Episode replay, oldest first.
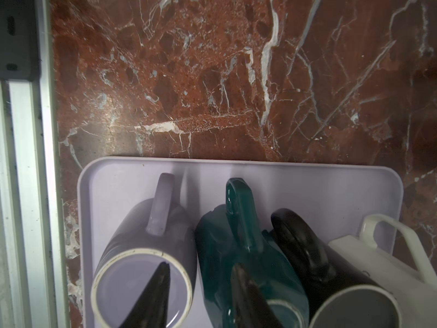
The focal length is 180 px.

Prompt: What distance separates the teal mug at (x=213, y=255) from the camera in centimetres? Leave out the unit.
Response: 15.3

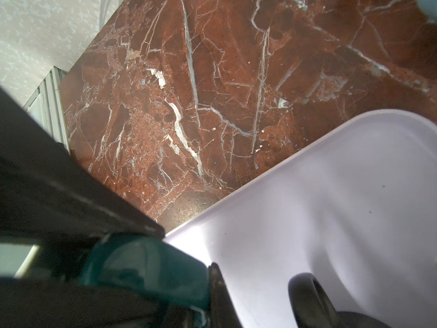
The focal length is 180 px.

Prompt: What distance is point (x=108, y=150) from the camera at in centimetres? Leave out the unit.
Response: 29.7

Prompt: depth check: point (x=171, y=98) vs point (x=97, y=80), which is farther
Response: point (x=97, y=80)

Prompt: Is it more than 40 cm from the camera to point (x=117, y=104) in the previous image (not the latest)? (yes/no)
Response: No

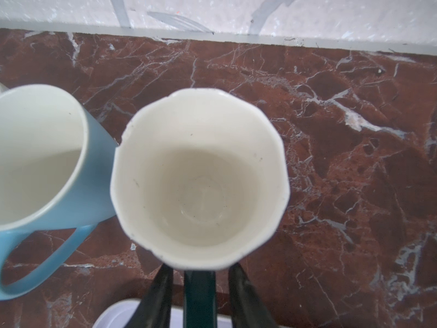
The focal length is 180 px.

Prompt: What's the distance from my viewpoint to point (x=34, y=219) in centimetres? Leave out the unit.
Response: 8.3

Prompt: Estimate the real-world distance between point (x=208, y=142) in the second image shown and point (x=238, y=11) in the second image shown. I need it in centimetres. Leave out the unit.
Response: 16.5

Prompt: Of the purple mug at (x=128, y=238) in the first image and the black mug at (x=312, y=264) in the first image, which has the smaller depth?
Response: purple mug

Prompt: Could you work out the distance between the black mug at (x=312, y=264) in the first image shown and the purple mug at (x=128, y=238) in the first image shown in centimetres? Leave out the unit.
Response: 14.8

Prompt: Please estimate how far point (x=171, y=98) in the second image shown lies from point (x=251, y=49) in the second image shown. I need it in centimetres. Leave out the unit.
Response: 12.0

